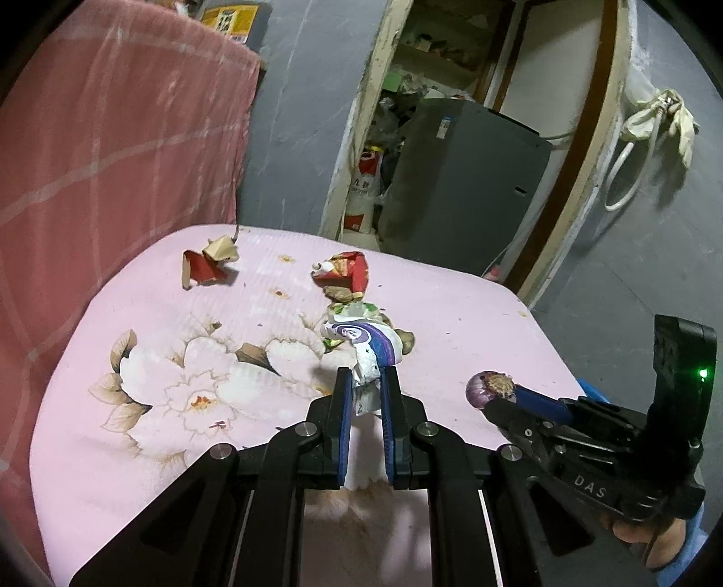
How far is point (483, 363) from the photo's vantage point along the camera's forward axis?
213 mm

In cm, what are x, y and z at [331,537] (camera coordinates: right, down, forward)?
(-1.3, 9.9, 8.5)

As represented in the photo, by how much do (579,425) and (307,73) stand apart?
26.74 inches

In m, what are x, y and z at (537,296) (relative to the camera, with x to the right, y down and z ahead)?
(0.620, -0.024, 0.844)

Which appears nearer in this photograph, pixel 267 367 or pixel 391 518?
pixel 391 518

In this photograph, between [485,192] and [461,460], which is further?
[485,192]

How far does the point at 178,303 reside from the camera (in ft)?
0.55

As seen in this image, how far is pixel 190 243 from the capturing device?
0.742 feet

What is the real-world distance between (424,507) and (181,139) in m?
0.39

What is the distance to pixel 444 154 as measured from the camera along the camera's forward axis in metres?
0.88

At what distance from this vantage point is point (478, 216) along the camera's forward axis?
40.97 inches

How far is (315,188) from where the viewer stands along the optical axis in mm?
591

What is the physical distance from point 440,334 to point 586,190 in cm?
82.1

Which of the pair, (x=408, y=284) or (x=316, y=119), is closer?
(x=408, y=284)

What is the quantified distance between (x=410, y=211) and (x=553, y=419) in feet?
3.60

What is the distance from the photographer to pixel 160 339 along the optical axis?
0.14 meters

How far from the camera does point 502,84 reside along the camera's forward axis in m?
1.18

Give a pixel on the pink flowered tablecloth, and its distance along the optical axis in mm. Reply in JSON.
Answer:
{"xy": [149, 343], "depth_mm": 132}

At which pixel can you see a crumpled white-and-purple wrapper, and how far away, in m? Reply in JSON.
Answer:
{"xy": [366, 337], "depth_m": 0.119}
